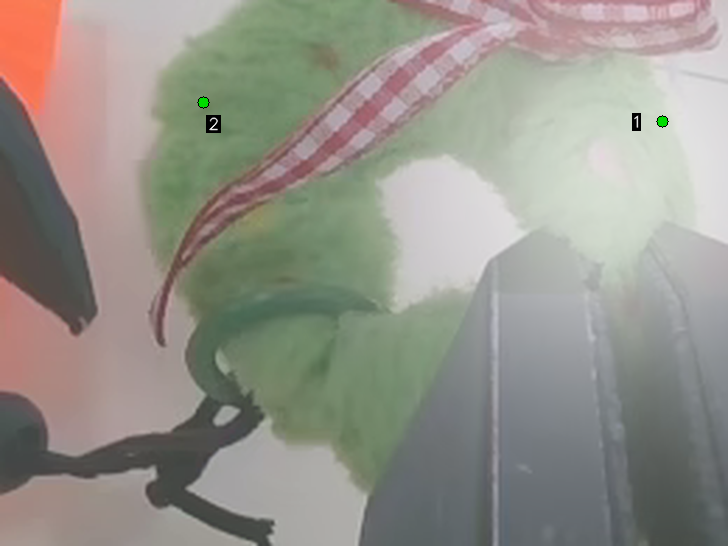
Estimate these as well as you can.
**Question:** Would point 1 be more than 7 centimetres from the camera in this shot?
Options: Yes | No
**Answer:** Yes

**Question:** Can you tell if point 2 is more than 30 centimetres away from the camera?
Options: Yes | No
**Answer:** No

